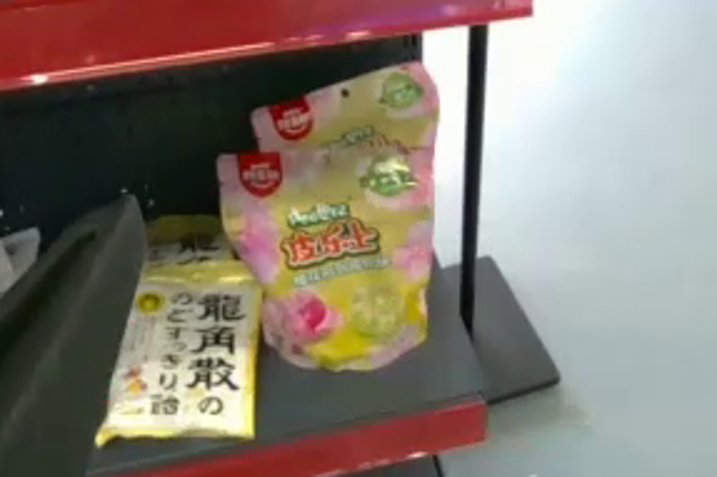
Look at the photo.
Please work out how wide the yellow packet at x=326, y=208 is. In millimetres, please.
I'd put it at 158 mm.
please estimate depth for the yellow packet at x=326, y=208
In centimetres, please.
The camera is 66.3 cm from the yellow packet at x=326, y=208.
